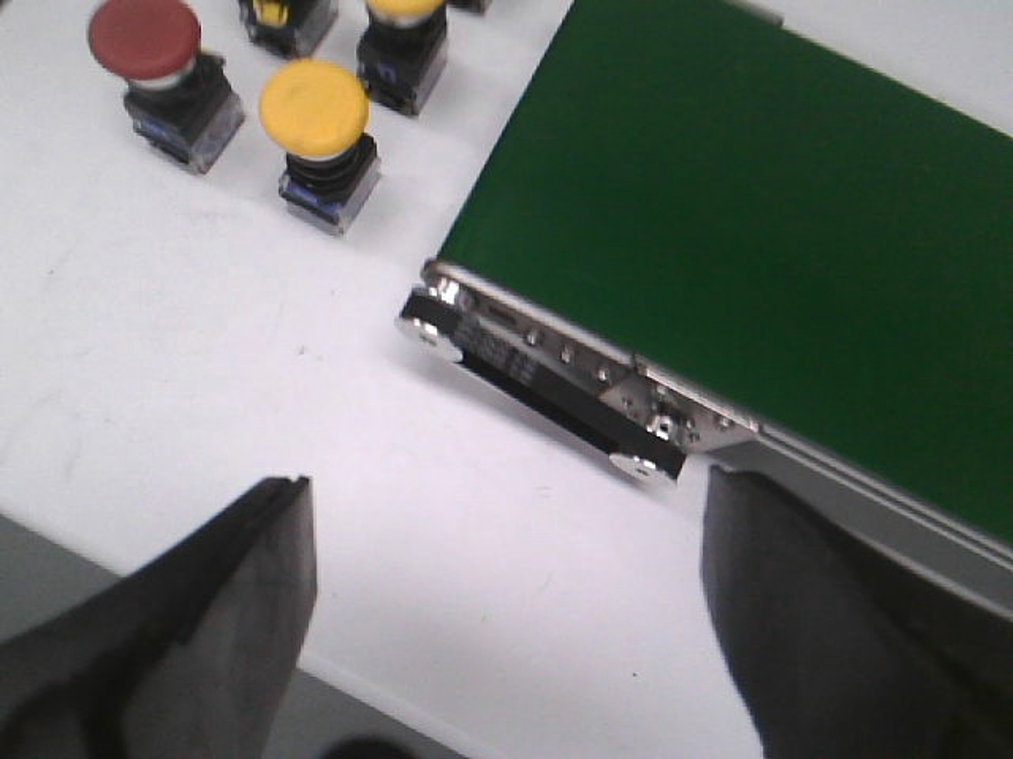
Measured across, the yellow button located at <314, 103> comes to 0.037 m.
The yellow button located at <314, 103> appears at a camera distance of 0.278 m.
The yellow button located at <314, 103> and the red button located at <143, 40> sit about 0.063 m from each other.
